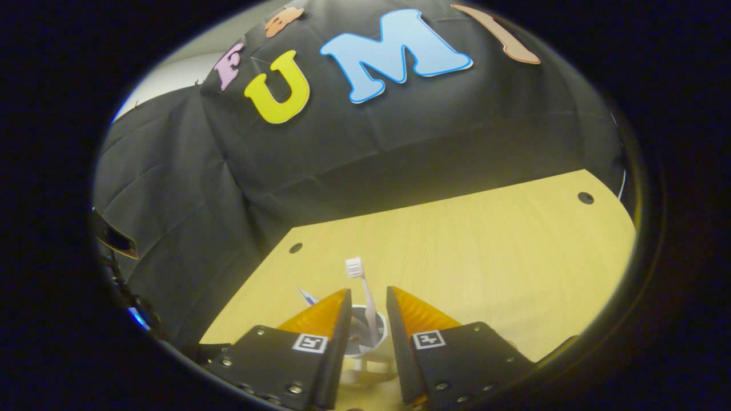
[request] Estimate, in the real 3D scene, the distance from pixel (224, 194) to pixel (412, 331). (Unit: mm)
[reply] 967 mm
[request] quick q: pixel (393, 186) farther from cam than pixel (224, 194)?
[reply] no
[request] Estimate the true distance between pixel (394, 235) and pixel (393, 186). (Unit: mm)
[reply] 188 mm
[request] So which is further, pixel (216, 244) or pixel (394, 235)?
[reply] pixel (216, 244)
[request] Distance, pixel (349, 240) to pixel (294, 124) in mm?
[reply] 483 mm
